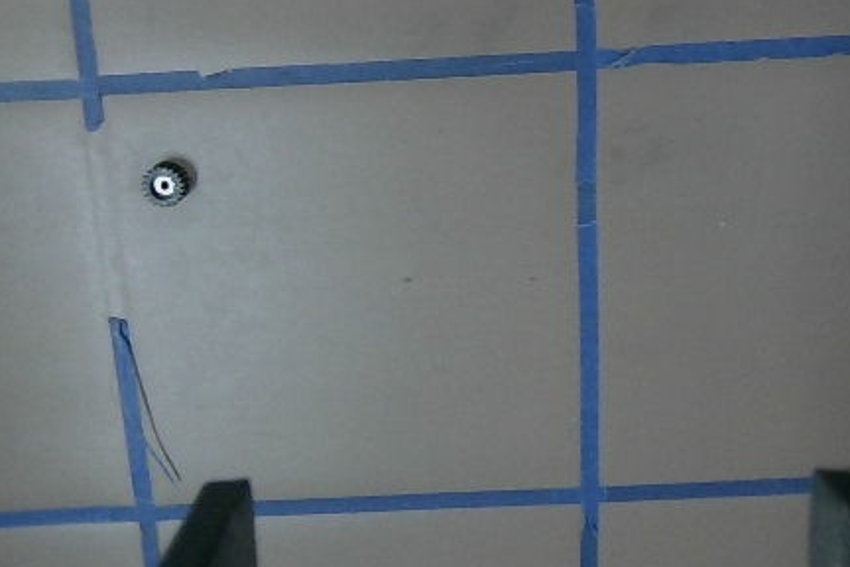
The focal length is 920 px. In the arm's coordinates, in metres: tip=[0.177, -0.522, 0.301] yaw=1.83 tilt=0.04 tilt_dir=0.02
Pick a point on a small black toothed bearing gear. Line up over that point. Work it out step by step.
Small black toothed bearing gear: pixel (172, 180)
Spot straight below the gripper: (489, 186)
Offset right in the picture ≈ -0.159 m
Offset up in the picture ≈ 0.007 m
Picture right, in the arm's axes = (cos(yaw), sin(yaw)) = (cos(1.83), sin(1.83)) = (-0.256, 0.967)
Picture up, in the arm's axes = (-sin(yaw), cos(yaw)) = (-0.967, -0.256)
Move = offset right × picture right + offset up × picture up = -0.159 × (-0.256, 0.967) + 0.007 × (-0.967, -0.256) = (0.034, -0.156) m
Target = tip + move = (0.177, -0.522) + (0.034, -0.156) = (0.211, -0.678) m
Length of the move = √(0.034² + (-0.156)²) = 0.160 m
Lined up before the move (within 0.02 m)? 0.160 ≥ 0.02, so no
